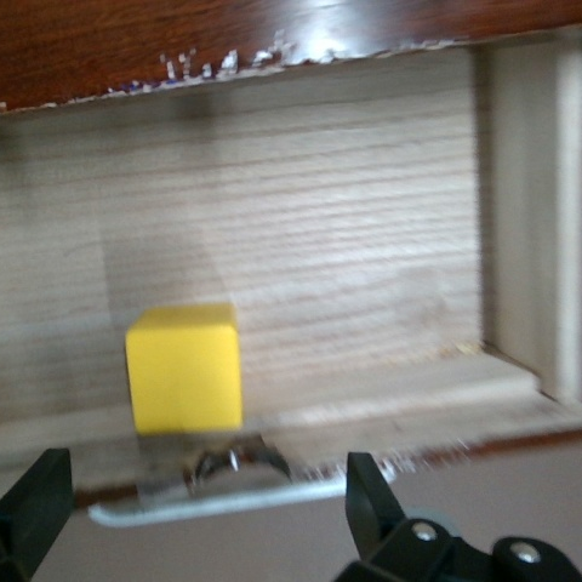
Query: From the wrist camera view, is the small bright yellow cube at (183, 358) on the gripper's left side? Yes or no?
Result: Yes
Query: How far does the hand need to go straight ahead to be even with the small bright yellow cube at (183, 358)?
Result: 4.5 cm in the pointing direction.
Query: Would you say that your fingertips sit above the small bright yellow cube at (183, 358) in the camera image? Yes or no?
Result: No.
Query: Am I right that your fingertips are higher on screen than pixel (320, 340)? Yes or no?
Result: No.
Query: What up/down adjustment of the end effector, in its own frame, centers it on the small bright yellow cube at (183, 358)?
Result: It's 2.6 cm up.
